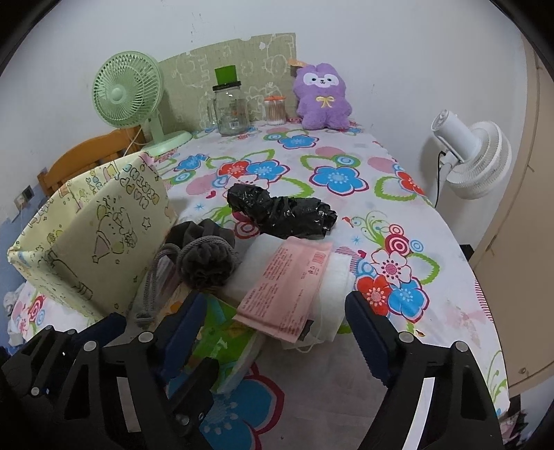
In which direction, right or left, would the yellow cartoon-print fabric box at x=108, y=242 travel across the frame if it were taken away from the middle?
Left.

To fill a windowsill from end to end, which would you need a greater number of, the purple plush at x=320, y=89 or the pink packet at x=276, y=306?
The pink packet.

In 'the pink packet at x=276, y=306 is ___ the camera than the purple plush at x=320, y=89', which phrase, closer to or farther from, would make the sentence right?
Closer to.

